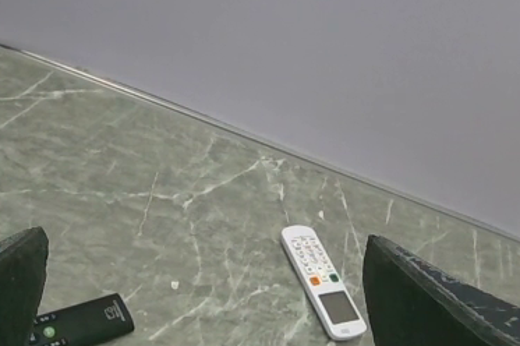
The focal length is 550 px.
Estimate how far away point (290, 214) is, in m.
0.69
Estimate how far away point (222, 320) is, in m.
0.54
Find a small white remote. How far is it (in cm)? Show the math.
Position in the image: (325, 288)
Edges: (291, 226), (351, 338)
Span in pixels = sqrt((351 - 291)**2 + (338 - 226)**2) = 127 px
Physical span ~ 14.4 cm
Distance from the camera = focal length * physical span / span in pixels = 550 * 14.4 / 127 = 62.4 cm
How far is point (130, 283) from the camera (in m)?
0.52
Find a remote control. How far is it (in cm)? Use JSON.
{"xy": [64, 331], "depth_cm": 44.9}
